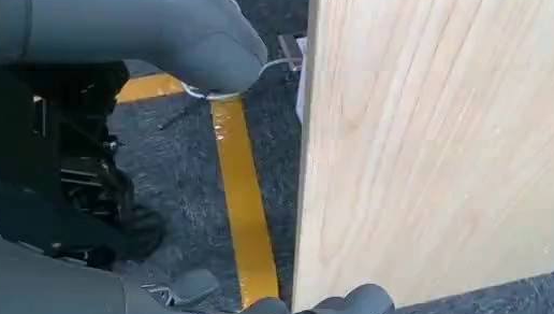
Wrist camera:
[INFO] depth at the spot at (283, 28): 98.2 centimeters.
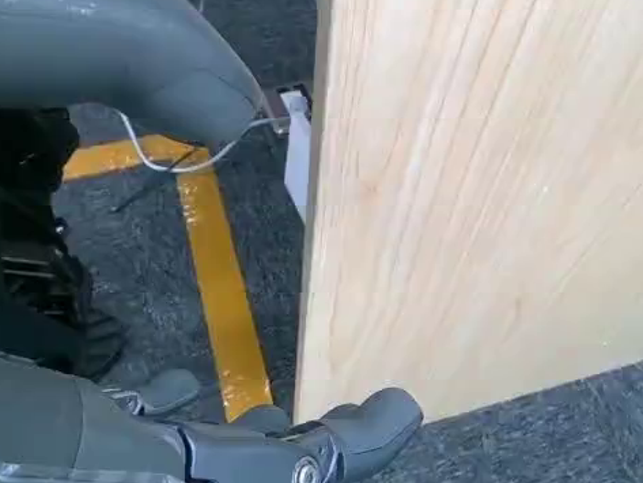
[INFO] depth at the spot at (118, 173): 86.1 centimeters.
